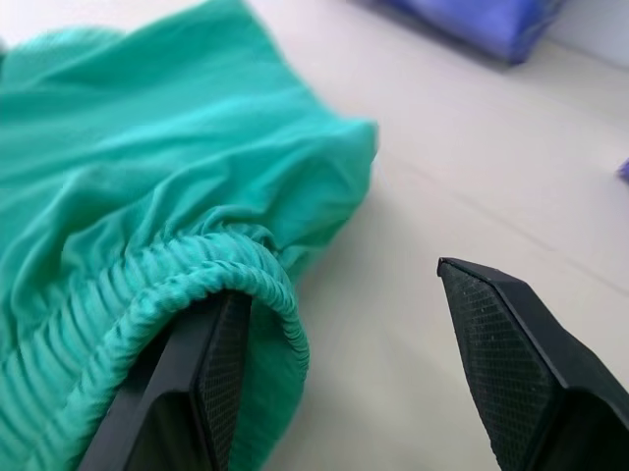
> What is the true 3D distance from the point at (536, 388) to the point at (195, 222)?
A) 26 mm B) 53 mm C) 76 mm D) 37 mm
C
> is the point at (183, 183) nearer to camera compared to the point at (536, 388)
A) No B) Yes
A
> The point at (143, 69) and the point at (182, 259): which one is nearer to the camera?
A) the point at (182, 259) B) the point at (143, 69)
A
> From the camera's point of view, how much farther is the point at (360, 326) than the point at (264, 379)?
A) 42 mm B) 180 mm C) 87 mm D) 370 mm
A
> Is the separation between the point at (195, 222) and the camera under 200 mm?
A) No B) Yes
B
> What's the as-the-crow-flies distance from the point at (183, 183) to the point at (182, 259)?
A) 17 mm B) 31 mm
B
